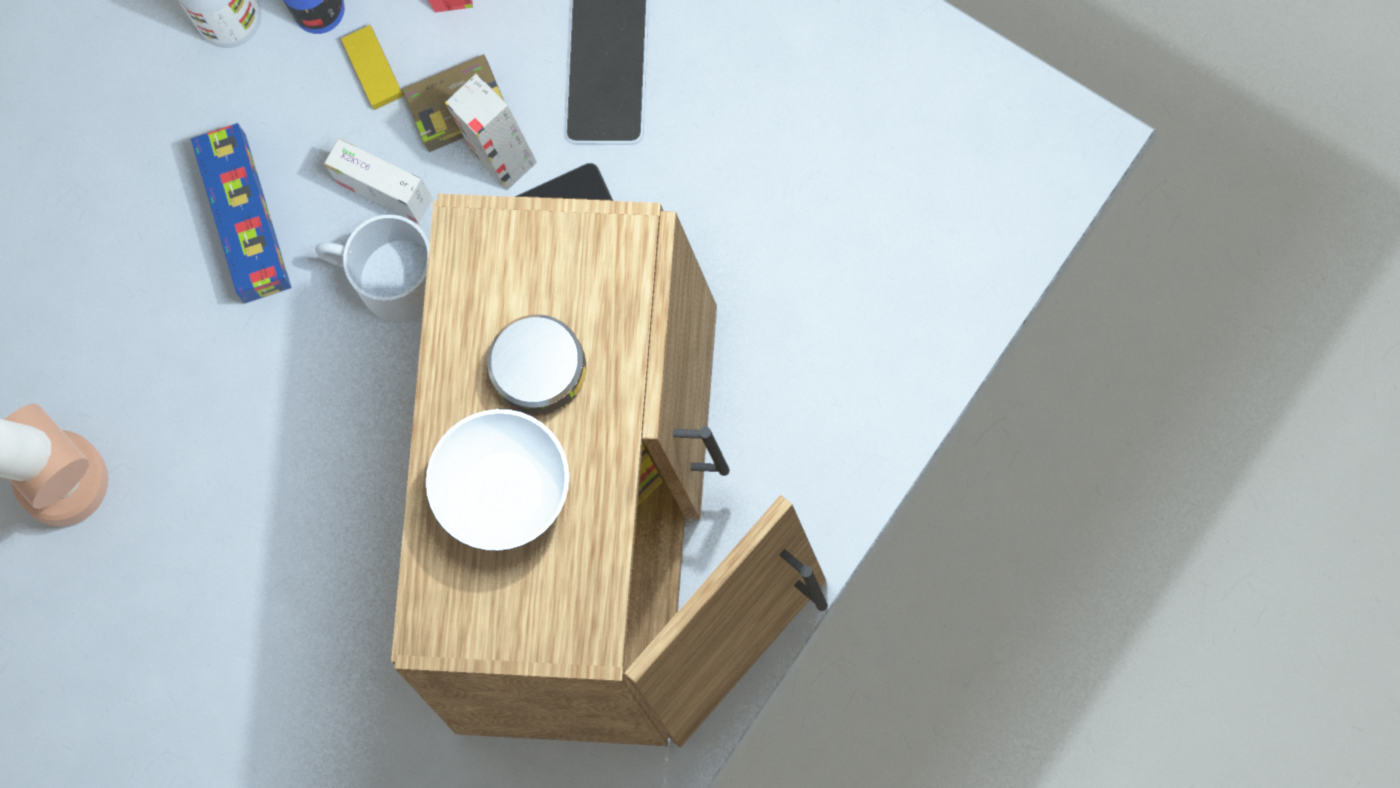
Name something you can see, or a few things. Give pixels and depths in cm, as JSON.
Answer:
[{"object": "block", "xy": [372, 67], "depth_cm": 492.4}]

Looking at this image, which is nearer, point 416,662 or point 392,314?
point 416,662

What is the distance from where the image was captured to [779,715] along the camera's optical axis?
5520 mm

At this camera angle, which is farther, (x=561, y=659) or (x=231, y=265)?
(x=231, y=265)

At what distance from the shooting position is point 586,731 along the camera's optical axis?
184.96 inches

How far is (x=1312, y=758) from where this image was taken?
5441mm

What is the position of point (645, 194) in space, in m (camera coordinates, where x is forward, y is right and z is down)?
(4.878, -0.053, -0.193)

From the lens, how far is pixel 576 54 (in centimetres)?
491.2

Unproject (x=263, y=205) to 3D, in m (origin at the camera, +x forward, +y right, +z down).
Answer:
(4.887, -0.422, -0.182)

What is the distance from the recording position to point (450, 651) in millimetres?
4449

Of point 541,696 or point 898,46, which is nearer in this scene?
point 541,696

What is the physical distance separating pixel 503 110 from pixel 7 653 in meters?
0.713

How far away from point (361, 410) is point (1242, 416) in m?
1.145

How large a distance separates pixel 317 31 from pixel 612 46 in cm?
29.3

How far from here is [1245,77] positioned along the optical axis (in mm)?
5633

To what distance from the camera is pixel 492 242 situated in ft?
14.880

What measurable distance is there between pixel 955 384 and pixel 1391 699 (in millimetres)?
889

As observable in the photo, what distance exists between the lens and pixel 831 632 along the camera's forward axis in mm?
5536
